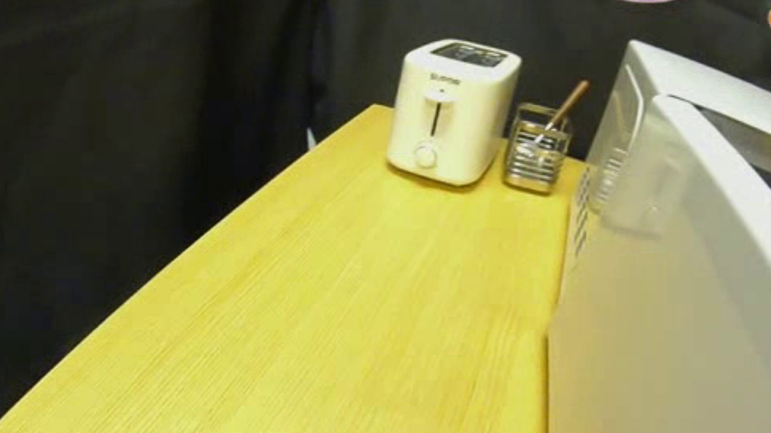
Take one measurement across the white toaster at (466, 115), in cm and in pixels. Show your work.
Real span ~ 13.7 cm
Edge pixels: (396, 96), (505, 126)
Apparent span = sqrt((505 - 396)**2 + (126 - 96)**2) = 113 px
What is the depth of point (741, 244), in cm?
15.7
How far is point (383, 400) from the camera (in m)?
0.34
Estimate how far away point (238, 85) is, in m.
0.70
